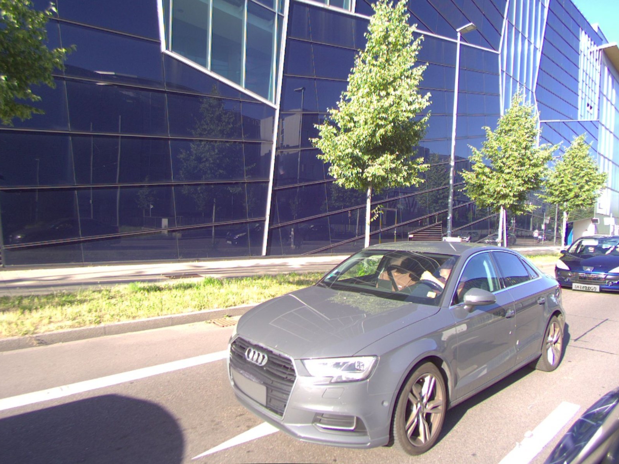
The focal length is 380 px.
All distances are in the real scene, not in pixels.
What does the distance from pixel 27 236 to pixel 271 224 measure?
763cm

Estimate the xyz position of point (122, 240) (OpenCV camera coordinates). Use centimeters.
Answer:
(-530, 23, 1056)

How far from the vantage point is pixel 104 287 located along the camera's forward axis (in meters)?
7.34

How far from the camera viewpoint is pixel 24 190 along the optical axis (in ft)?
29.1

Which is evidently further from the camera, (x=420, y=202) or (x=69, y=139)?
(x=420, y=202)

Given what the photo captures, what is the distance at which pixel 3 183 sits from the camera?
8592 millimetres

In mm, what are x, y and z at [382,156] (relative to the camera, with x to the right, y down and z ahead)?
(1811, -1819, 9683)

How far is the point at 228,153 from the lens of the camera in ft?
42.1

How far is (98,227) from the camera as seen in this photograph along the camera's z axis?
33.1 feet

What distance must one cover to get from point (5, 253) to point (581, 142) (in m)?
29.4

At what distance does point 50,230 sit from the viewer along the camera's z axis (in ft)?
30.5

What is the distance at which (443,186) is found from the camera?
22911 mm

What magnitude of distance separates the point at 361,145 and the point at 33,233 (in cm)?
909

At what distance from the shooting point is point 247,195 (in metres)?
13.4

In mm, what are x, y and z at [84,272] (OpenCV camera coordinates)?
(-5462, 938, 8976)

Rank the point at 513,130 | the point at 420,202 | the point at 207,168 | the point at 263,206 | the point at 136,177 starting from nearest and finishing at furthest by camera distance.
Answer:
the point at 136,177 → the point at 207,168 → the point at 263,206 → the point at 513,130 → the point at 420,202

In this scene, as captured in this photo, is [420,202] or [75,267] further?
[420,202]

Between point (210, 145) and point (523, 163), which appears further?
point (523, 163)

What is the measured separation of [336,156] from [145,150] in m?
5.54

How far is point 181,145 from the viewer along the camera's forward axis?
1164 centimetres

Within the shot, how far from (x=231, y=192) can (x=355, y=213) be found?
6523 mm

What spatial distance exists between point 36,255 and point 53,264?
0.43 m

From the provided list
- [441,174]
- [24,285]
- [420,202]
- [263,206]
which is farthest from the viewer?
[441,174]
